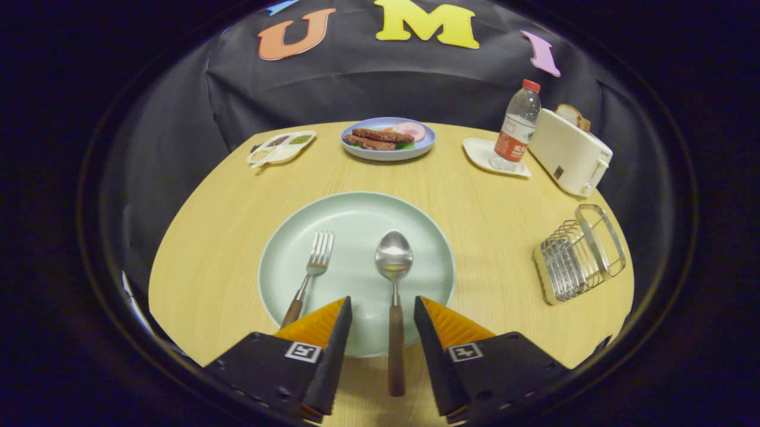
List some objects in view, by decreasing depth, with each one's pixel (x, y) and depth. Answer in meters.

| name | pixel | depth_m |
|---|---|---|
| white divided sauce dish | [283, 152] | 0.368 |
| grilled sausage | [393, 137] | 0.344 |
| grilled sausage | [367, 143] | 0.337 |
| blue plate | [422, 147] | 0.322 |
| light green plate | [358, 221] | 0.236 |
| plastic bottle | [522, 111] | 0.204 |
| metal fork | [317, 263] | 0.195 |
| metal spoon | [394, 256] | 0.194 |

